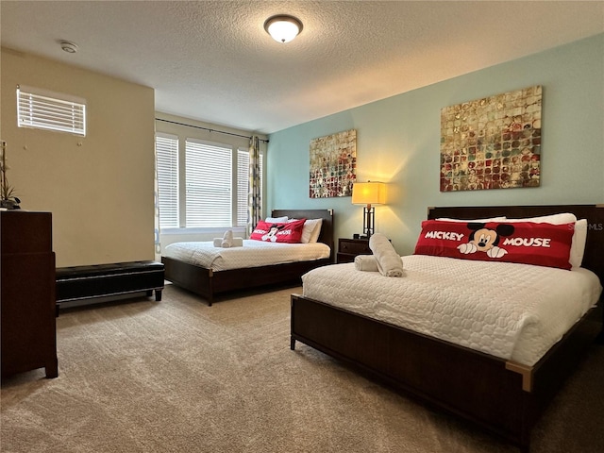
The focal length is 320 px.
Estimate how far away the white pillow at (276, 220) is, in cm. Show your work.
Endpoints: (264, 220), (288, 219)
True size ≈ 41.0 cm
Size in the image = sqrt((288 - 264)^2 + (220 - 219)^2) = 24 px
Distance from the camera = focal length * true size / size in the image = 320 * 41.0 / 24 = 546.7 cm
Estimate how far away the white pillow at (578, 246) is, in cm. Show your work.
Endpoints: (582, 219), (575, 269)
True size ≈ 40.0 cm
Size in the image = sqrt((582 - 575)^2 + (269 - 219)^2) = 50 px
Distance from the camera = focal length * true size / size in the image = 320 * 40.0 / 50 = 256.0 cm
